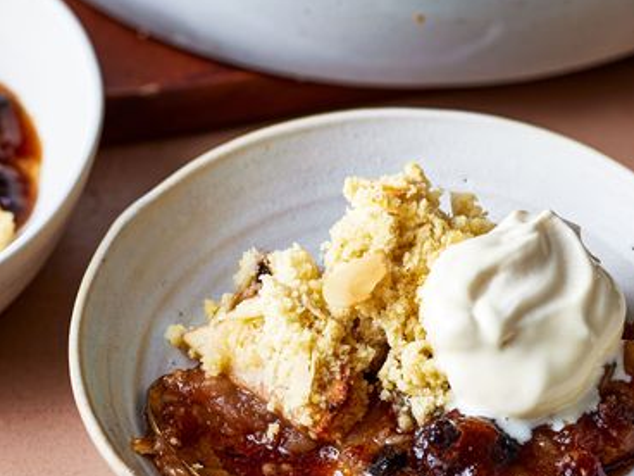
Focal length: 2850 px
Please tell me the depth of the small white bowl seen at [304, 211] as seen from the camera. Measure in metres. 0.763 metres
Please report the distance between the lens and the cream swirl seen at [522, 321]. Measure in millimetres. 679 millimetres
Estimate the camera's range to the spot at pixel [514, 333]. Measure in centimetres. 67.8 centimetres
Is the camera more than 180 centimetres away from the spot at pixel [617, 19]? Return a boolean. false
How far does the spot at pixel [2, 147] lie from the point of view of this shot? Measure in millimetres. 801 millimetres
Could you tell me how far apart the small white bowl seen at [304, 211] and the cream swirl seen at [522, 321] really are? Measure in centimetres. 10.3 centimetres
